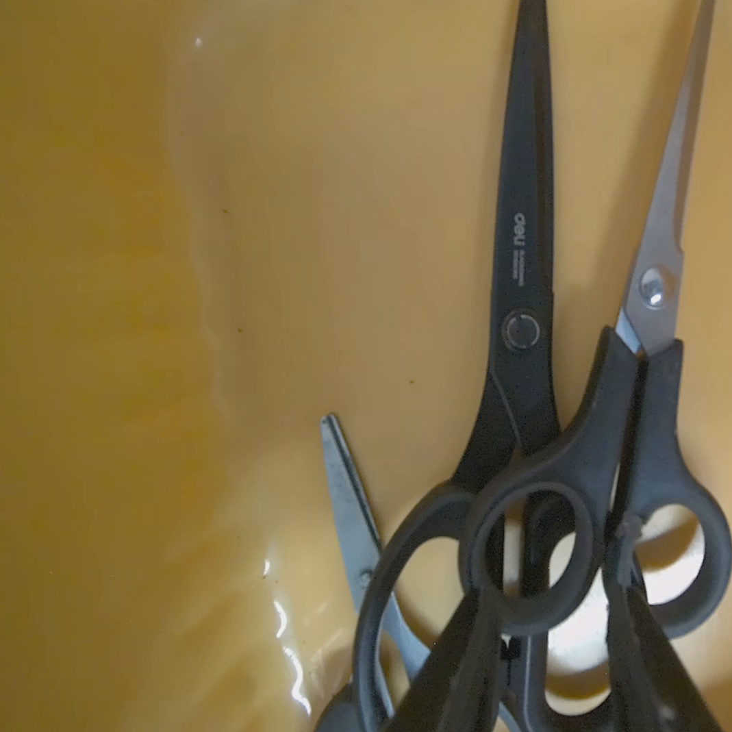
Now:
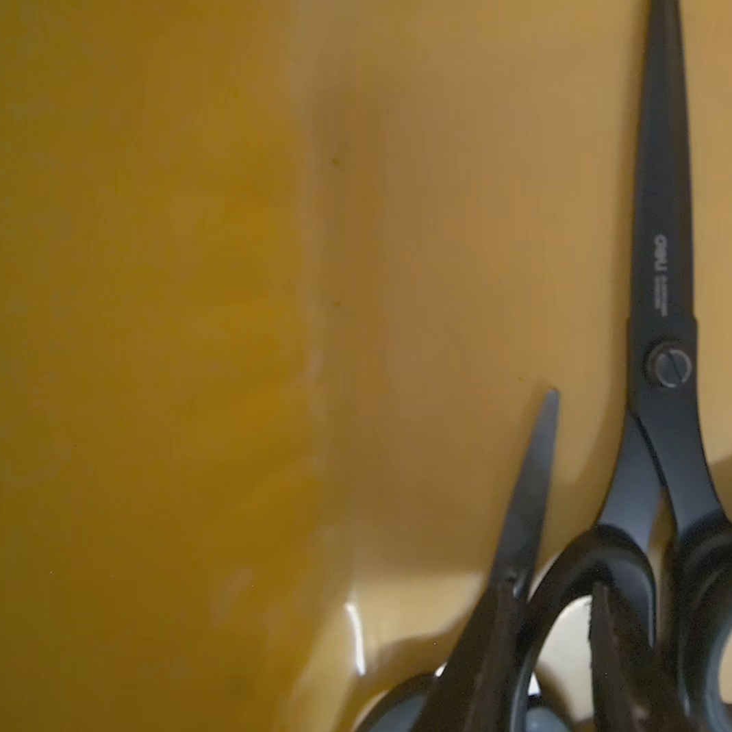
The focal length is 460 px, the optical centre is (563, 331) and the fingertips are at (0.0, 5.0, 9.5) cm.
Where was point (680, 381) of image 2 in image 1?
[530, 343]
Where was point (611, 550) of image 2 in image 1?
[459, 491]
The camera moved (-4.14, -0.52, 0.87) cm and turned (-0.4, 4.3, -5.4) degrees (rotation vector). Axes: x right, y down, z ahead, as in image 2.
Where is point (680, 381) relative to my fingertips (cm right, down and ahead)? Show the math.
In image 1: (530, 343)
Lens distortion: small
Without the rotation = (530, 343) rotated by (0.4, -4.3, 5.4) degrees = (494, 335)
Shift in x = 494 − 680 = -186 px
Pixels from centre = 494 − 563 = -69 px
Depth = (focal length × move right − pixels from centre × move ahead) / shift = (460 × (-4.14) − (-69) × 0.87) / (-186) = (-1904.4 − (-60.03)) / (-186) = -1844.37 / (-186) = 9.9 cm
Right of the camera = (x − centre x) × depth / focal length = (680 − 563) × 9.9 / 460 = 2.5 cm
Down from the camera = (y − centre y) × depth / focal length = (381 − 331) × 9.9 / 460 = 1.1 cm
From the fingertips = (right, down, depth) − fingertips = (2.5, 1.1, 9.9) − (0.0, 5.0, 9.5) = (2.5, -3.9, 0.4) cm
Is that point where the fingertips would close? no
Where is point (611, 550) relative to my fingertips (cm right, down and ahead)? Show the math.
In image 1: (459, 491)
Lens distortion: small
Without the rotation = (459, 491) rotated by (0.4, -4.3, 5.4) degrees = (407, 478)
Shift in x = 407 − 611 = -204 px
Pixels from centre = 407 − 563 = -156 px
Depth = (focal length × move right − pixels from centre × move ahead) / shift = (460 × (-4.14) − (-156) × 0.87) / (-204) = (-1904.4 − (-135.72)) / (-204) = -1768.68 / (-204) = 8.7 cm
Right of the camera ≈ 0.9 cm
Down from the camera ≈ 3.8 cm
From the fingertips = (right, down, depth) − fingertips = (0.9, 3.8, 8.7) − (0.0, 5.0, 9.5) = (0.9, -1.2, -0.8) cm
Is that point where the fingertips would close? maybe
